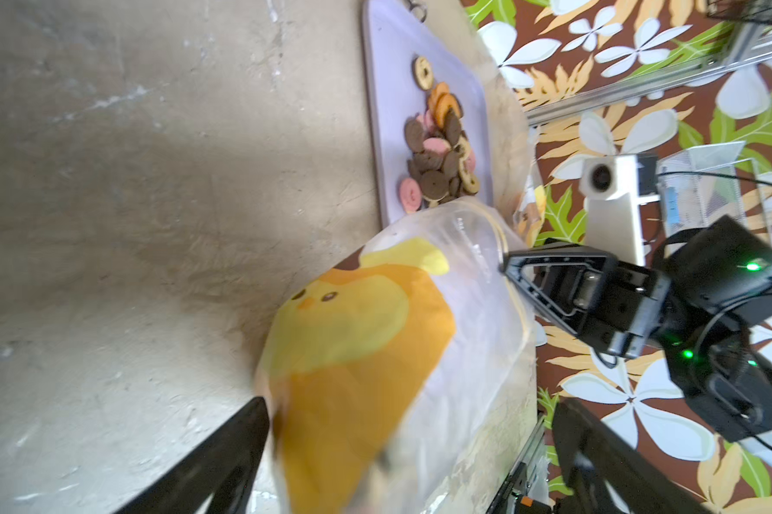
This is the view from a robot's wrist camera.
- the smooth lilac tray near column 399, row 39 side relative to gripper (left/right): left
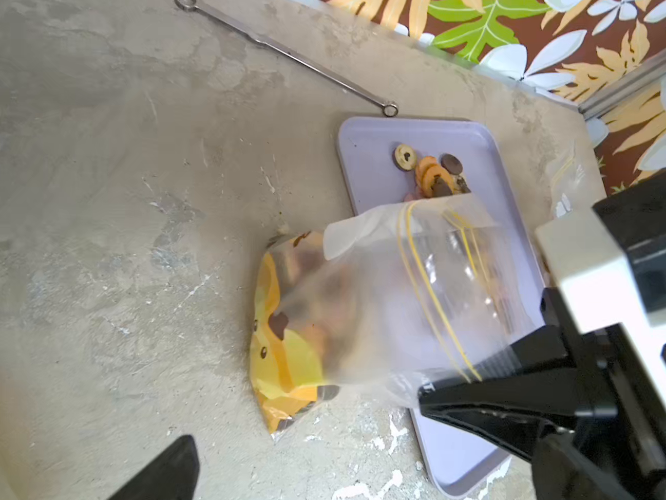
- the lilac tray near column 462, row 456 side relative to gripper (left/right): right
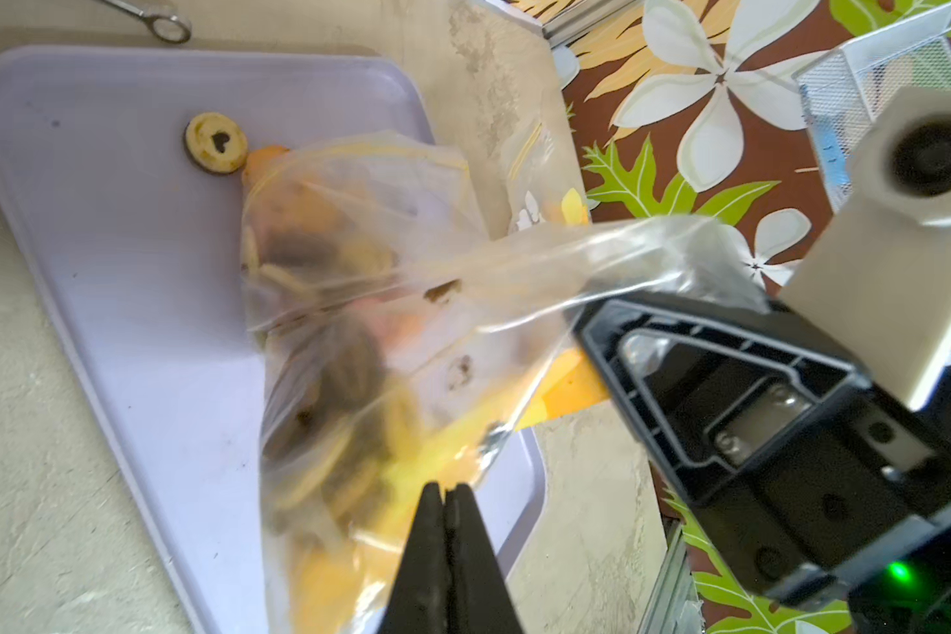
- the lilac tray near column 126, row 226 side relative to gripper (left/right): left
